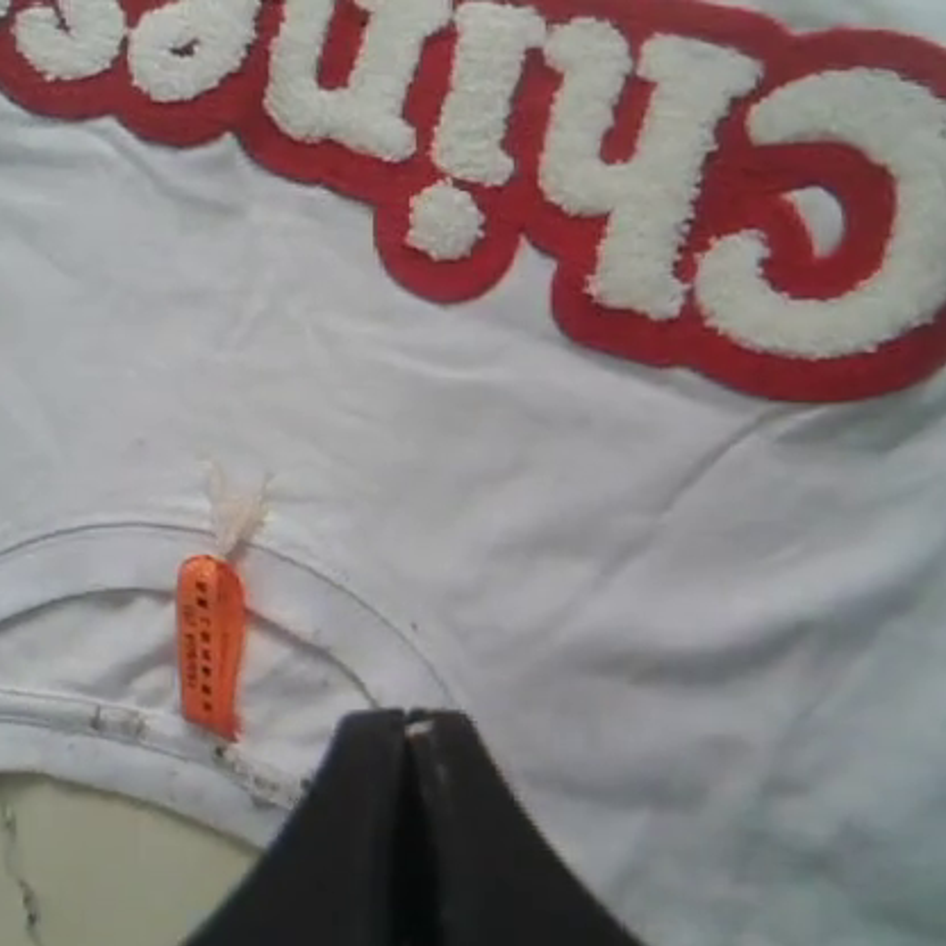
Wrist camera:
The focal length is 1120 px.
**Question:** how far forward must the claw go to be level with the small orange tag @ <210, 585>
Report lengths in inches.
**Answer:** 6.7 in

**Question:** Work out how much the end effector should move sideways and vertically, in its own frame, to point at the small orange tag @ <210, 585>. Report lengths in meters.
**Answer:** left by 0.052 m and down by 0.055 m

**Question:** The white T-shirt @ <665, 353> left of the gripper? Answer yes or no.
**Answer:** no

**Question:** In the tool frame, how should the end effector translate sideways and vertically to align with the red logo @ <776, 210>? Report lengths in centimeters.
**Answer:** right by 8.8 cm and up by 4.1 cm

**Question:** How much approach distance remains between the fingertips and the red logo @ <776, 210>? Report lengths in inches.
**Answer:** 6.9 in

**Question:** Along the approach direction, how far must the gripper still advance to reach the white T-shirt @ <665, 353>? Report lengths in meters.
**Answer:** 0.171 m

